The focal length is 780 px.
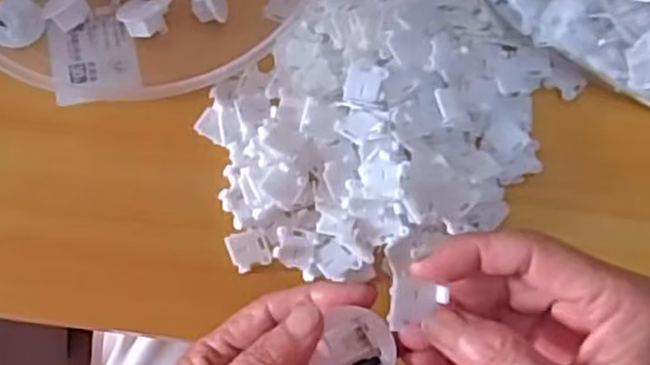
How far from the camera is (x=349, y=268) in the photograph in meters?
0.415

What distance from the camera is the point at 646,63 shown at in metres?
0.420

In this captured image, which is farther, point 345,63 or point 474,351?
point 345,63

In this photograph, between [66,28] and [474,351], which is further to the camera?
[66,28]

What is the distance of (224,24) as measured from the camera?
44.9 cm

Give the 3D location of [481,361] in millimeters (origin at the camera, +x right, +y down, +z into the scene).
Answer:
(52, 61, 282)

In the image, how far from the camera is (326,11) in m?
0.445

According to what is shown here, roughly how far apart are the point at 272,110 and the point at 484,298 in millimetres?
172

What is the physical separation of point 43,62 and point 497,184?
26.1 centimetres

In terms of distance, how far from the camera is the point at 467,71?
1.481 ft

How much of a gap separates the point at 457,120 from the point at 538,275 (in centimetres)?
17.0

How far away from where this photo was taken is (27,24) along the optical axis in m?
0.426

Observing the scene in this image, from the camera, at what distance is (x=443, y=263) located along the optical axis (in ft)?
0.965

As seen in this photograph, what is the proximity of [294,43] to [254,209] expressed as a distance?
10.2cm

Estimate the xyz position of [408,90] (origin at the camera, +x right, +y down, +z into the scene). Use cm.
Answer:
(4.3, -5.0, 43.3)

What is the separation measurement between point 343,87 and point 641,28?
150mm

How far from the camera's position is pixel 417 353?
0.306 metres

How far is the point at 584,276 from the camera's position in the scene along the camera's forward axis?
11.19 inches

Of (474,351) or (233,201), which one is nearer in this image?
(474,351)

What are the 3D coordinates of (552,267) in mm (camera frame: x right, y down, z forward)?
(77, 29, 287)

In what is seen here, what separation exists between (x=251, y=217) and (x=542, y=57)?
0.631 feet
